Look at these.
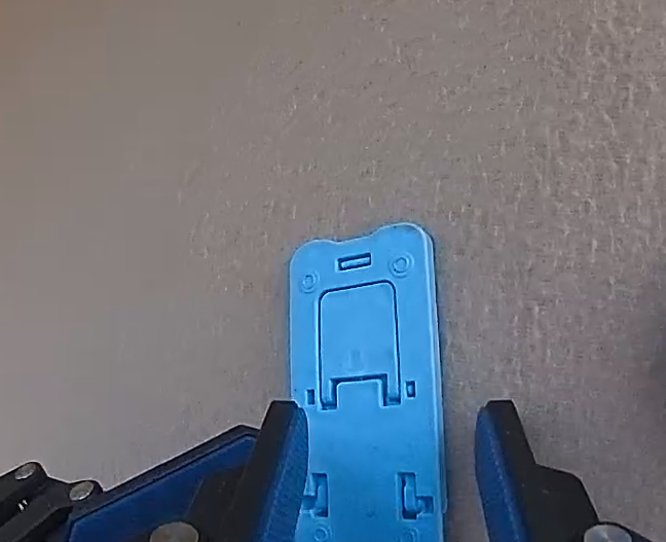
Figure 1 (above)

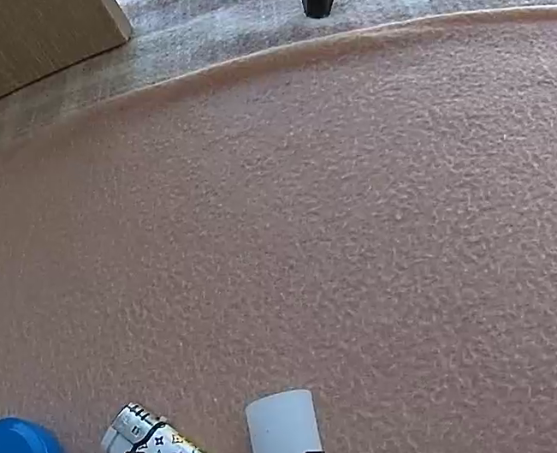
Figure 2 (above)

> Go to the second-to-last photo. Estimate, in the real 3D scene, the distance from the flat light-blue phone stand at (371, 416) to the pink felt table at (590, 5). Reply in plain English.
~10.6 cm
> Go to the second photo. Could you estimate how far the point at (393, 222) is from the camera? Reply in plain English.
About 18.5 cm.
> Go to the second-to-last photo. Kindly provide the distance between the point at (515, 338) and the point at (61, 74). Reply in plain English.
Estimated: 22.1 cm.
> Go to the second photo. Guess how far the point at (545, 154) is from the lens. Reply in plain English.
About 18.0 cm.
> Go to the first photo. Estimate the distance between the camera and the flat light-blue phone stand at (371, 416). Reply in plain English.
The camera is 13.5 cm from the flat light-blue phone stand at (371, 416).
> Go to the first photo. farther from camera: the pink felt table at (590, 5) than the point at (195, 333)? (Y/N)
N.
